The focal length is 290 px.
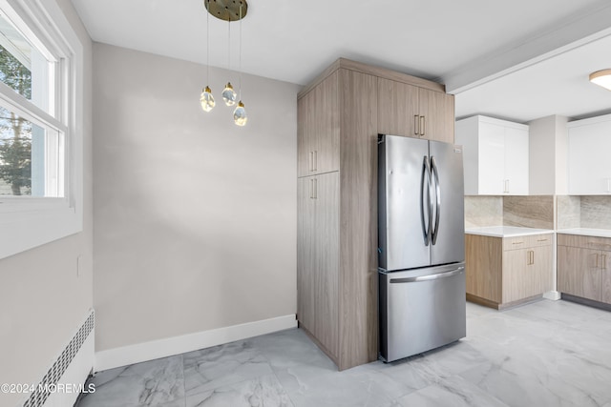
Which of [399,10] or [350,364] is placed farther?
[350,364]

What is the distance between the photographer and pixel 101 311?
2225mm

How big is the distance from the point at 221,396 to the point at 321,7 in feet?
8.59

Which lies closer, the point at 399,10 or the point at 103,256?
the point at 399,10

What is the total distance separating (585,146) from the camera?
3.79m

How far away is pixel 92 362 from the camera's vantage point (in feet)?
6.90

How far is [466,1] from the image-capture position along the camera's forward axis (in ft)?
5.67

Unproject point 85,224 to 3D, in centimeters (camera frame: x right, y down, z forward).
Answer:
(-154, 15, 201)

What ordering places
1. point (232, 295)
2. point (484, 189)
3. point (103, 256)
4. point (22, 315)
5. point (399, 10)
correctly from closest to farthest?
point (22, 315) → point (399, 10) → point (103, 256) → point (232, 295) → point (484, 189)

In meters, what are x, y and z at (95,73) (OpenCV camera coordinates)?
(-1.61, -1.00, 2.21)

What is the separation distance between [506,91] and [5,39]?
3882mm

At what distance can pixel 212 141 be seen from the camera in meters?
2.58

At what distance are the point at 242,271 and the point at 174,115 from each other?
1.51 m

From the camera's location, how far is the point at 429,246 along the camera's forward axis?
246cm

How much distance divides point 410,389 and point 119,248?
2.41 metres

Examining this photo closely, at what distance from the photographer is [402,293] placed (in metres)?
2.33

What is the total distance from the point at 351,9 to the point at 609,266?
4108 millimetres

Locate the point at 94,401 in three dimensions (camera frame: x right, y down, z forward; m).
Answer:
(-1.38, 1.29, 1.87)

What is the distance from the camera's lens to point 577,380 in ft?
6.91

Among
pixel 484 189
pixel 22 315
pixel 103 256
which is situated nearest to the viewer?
pixel 22 315

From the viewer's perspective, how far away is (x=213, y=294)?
2.60 meters

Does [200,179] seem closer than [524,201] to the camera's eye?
Yes

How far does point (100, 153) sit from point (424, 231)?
2673 millimetres
